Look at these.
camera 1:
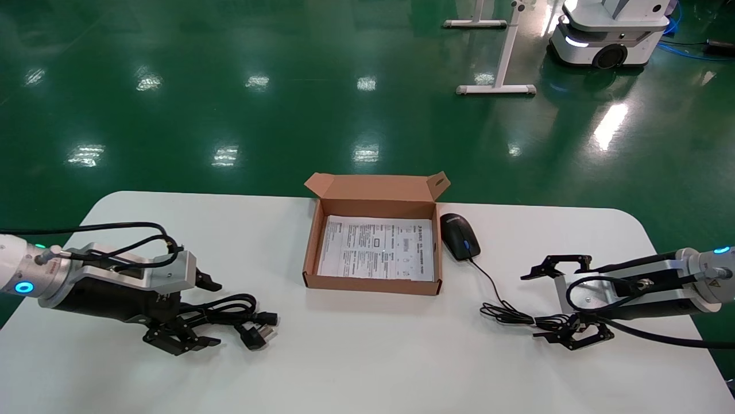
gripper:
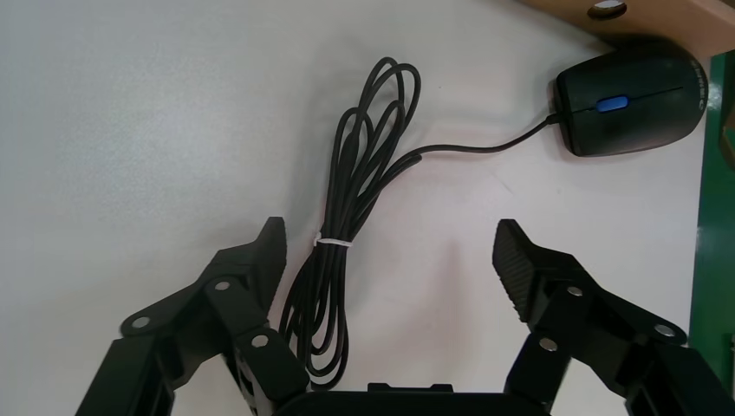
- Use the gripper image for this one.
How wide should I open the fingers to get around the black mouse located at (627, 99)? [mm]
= 56
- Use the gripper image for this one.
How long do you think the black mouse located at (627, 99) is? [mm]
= 81
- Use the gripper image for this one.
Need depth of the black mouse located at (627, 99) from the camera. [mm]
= 201
